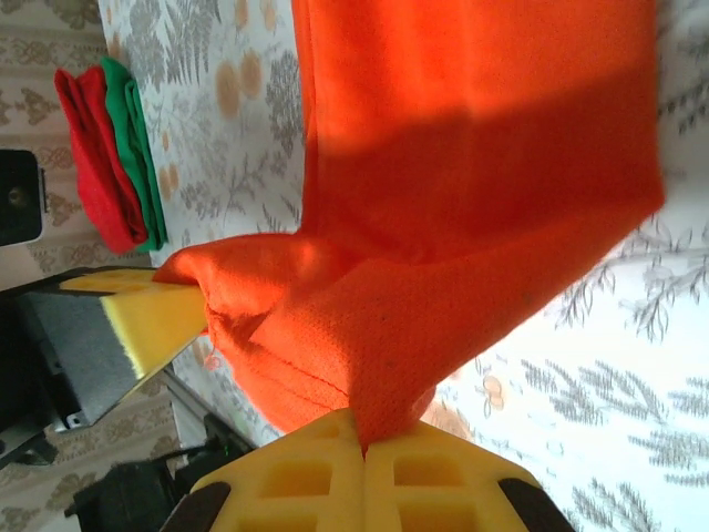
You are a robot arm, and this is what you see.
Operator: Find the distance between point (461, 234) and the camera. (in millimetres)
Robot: Around 167 mm.
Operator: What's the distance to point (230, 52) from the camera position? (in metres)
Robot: Around 0.304 m.
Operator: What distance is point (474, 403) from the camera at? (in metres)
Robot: Around 0.193 m.
